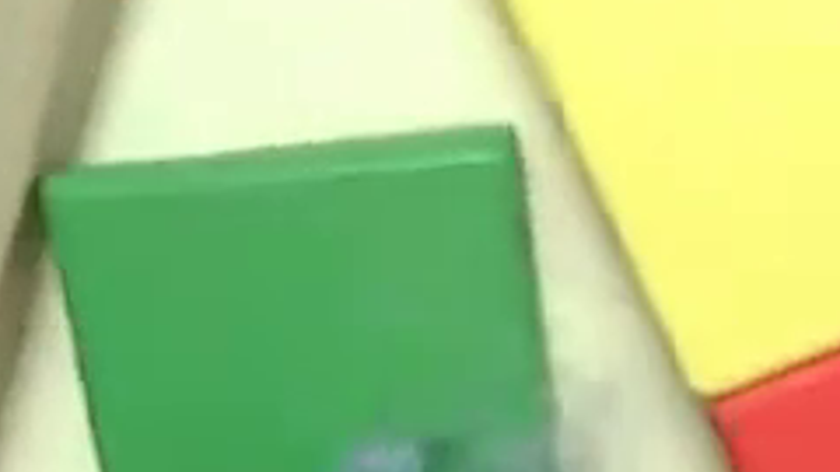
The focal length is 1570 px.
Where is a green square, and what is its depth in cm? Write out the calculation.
Position in the image: (285, 305)
Opposite edges: (85, 394), (540, 334)
Apparent size = sqrt((540 - 85)^2 + (394 - 334)^2) = 459 px
Real size: about 3.5 cm
Distance from the camera = focal length * real size / apparent size = 1570 * 3.5 / 459 = 12.0 cm
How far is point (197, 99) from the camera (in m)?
0.122
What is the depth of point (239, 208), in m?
0.115
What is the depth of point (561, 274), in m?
0.122
